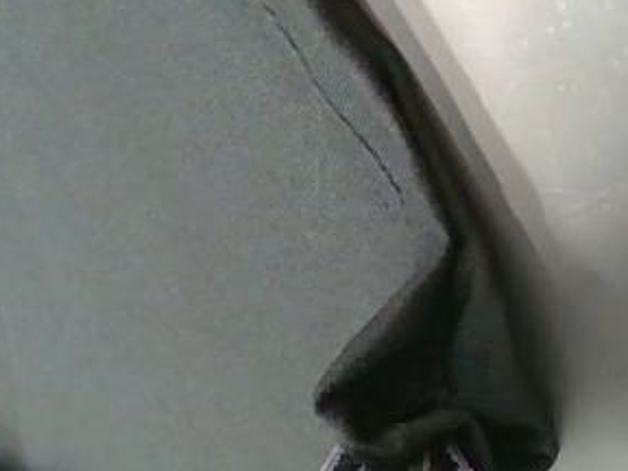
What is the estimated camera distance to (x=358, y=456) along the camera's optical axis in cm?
11.5

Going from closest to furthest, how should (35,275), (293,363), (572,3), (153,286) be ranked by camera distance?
(572,3)
(293,363)
(153,286)
(35,275)

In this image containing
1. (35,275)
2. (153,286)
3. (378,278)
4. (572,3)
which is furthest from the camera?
(35,275)

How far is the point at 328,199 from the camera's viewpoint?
0.141 metres

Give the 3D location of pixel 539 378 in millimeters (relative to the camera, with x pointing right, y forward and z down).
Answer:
(33, 123, 21)

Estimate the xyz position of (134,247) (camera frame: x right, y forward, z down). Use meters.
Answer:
(-0.039, 0.195, 0.003)

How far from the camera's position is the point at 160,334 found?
20.4 cm

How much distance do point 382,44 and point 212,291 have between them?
0.254ft

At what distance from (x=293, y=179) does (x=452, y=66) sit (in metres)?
0.041

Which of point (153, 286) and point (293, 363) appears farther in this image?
point (153, 286)

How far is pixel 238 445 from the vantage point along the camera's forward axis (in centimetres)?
20.1

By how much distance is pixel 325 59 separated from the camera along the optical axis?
12.6 centimetres

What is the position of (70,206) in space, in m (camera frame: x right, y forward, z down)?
(-0.056, 0.209, -0.006)

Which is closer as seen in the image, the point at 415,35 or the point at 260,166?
the point at 415,35

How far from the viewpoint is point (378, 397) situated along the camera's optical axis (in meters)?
0.132

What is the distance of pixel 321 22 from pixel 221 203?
51 millimetres

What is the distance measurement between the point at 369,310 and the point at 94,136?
7.6cm

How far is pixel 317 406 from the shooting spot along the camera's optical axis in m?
0.137

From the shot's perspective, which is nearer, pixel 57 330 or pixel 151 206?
pixel 151 206

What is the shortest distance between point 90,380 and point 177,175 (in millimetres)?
99

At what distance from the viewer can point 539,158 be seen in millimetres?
108

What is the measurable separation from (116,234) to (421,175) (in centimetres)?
9.8

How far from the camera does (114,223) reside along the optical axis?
0.646 ft
